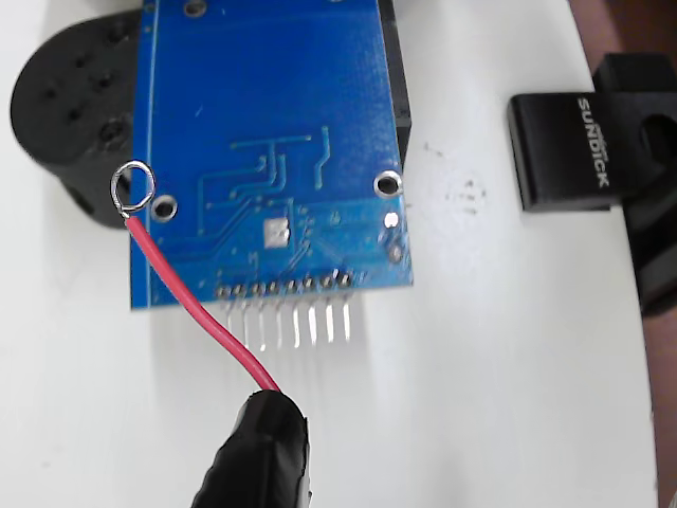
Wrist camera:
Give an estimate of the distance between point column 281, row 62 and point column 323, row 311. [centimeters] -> 11
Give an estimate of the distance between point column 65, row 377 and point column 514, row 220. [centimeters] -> 21
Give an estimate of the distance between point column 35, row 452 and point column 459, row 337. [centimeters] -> 19
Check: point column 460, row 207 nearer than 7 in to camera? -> Nope.
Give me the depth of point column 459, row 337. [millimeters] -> 295
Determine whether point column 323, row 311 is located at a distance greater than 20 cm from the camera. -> Yep.
